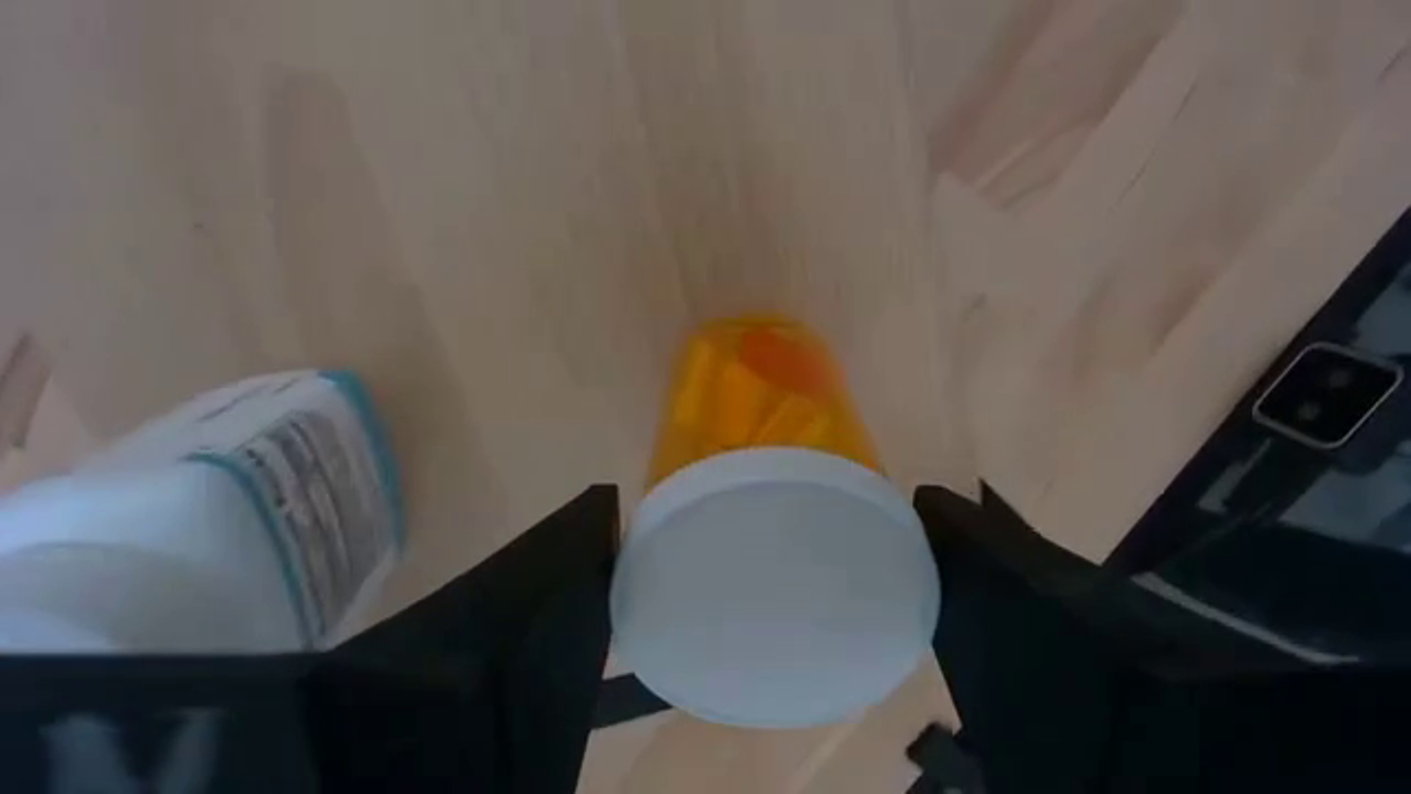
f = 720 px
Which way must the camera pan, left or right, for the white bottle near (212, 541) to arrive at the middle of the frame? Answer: left
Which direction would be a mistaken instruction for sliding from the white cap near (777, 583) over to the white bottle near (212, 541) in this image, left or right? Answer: right
